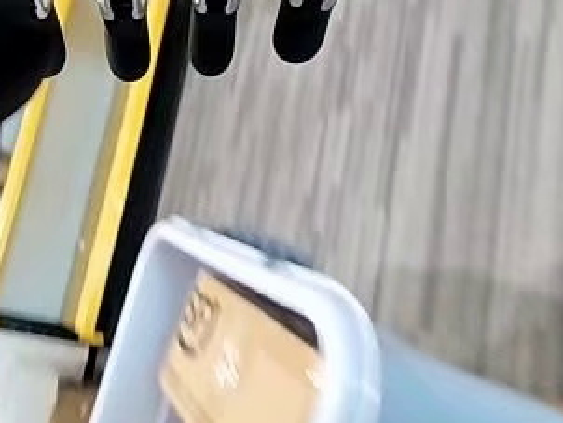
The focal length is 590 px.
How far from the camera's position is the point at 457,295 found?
830 mm

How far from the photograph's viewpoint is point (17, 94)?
7.6 centimetres

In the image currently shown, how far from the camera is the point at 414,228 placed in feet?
3.01

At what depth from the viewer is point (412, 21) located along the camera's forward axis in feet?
3.31

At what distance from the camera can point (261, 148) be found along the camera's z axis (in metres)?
1.35

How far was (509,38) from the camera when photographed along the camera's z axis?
2.752 feet

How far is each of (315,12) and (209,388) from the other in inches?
15.45

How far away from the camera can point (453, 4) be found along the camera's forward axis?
939mm

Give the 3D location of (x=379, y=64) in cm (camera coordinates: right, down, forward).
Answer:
(16.8, -25.9, 106.2)

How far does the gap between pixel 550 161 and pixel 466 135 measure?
0.14 metres

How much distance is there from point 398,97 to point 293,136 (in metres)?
0.30

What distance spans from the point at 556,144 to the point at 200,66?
65.1cm

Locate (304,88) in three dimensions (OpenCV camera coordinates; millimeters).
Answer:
(47, -259, 1246)

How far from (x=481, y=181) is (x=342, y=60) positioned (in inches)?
17.18

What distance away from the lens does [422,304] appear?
877 millimetres

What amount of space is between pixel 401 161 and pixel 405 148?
0.02m

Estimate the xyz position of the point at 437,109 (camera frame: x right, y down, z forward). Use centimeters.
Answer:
(22.8, -15.5, 92.5)

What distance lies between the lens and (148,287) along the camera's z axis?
1.862 feet
